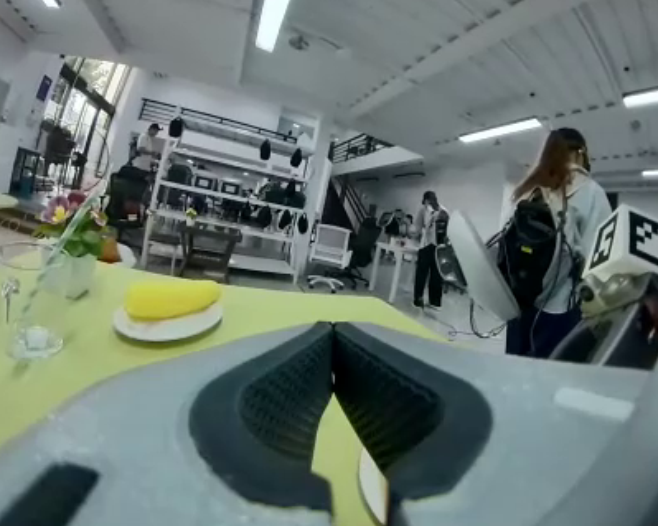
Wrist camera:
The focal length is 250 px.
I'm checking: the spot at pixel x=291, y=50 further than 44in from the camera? Yes.
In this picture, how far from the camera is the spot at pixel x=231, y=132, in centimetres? 291.8cm.
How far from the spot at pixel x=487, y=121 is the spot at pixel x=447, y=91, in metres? Straight line: 1.005m.
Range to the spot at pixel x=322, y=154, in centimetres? 353.0cm from the camera.
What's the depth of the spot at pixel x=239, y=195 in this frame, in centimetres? Looks like 300.4cm.
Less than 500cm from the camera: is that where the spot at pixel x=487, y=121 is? Yes.
